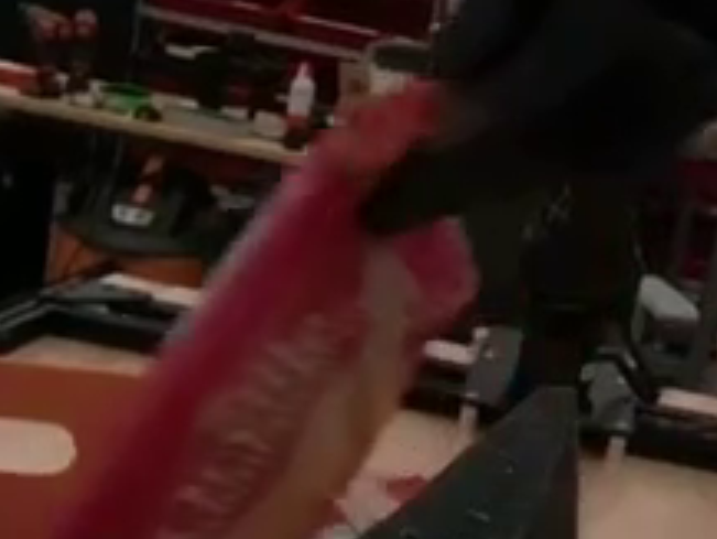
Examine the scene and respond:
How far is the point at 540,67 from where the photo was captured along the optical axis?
24.5 centimetres

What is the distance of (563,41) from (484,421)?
578 millimetres

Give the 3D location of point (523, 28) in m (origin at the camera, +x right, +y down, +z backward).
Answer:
(0.040, -0.058, -0.255)

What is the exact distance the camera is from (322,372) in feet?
0.847

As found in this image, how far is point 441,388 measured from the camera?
0.825m

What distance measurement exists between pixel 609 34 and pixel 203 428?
0.125m

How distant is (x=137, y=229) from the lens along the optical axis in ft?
10.946

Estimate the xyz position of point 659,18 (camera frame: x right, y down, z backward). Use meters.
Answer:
(0.069, -0.058, -0.237)

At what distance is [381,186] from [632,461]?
572 mm

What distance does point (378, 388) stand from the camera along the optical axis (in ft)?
0.889

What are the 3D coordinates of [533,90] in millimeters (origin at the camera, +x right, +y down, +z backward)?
(41, -41, -245)

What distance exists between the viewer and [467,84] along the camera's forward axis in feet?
0.845

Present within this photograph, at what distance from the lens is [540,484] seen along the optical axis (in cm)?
8.1

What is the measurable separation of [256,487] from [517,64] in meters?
0.114

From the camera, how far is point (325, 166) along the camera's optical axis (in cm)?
25.5

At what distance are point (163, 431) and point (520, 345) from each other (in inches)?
25.34

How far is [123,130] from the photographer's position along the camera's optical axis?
130.06 inches
